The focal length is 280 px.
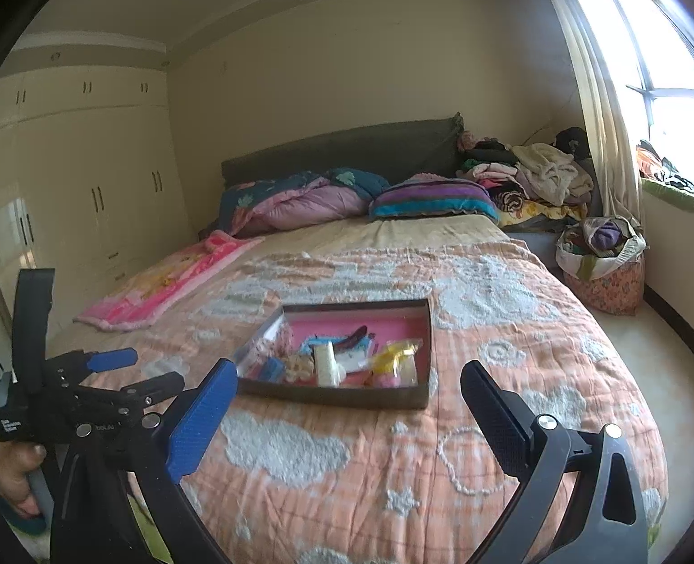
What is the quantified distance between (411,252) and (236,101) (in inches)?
99.90

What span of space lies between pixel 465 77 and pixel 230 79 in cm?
224.8

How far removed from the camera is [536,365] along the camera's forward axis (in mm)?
318

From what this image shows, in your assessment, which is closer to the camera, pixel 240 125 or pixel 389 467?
pixel 389 467

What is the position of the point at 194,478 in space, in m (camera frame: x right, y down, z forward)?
(-0.196, 0.249, 0.246)

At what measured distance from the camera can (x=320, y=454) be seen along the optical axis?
0.916ft

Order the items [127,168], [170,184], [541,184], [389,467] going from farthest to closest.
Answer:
[170,184] → [127,168] → [541,184] → [389,467]

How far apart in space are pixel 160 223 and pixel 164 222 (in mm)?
60

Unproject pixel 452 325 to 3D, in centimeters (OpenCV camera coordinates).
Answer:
(18.6, 7.6, 46.0)

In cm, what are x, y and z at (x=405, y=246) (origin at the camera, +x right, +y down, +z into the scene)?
(19.7, -11.9, 92.0)

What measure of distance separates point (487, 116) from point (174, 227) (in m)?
3.253

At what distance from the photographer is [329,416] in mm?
330

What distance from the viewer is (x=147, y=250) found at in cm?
221.9

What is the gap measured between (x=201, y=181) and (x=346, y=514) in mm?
3153

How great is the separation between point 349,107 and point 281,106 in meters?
0.652

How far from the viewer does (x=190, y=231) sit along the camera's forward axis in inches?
111.18

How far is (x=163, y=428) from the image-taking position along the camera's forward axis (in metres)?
0.063

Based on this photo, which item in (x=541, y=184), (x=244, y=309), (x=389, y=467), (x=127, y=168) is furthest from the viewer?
(x=127, y=168)

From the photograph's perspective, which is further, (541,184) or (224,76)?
(224,76)

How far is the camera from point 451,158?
1.880 m

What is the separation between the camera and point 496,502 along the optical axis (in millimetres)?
174

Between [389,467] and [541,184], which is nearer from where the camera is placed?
[389,467]

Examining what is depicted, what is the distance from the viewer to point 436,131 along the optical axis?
6.137ft
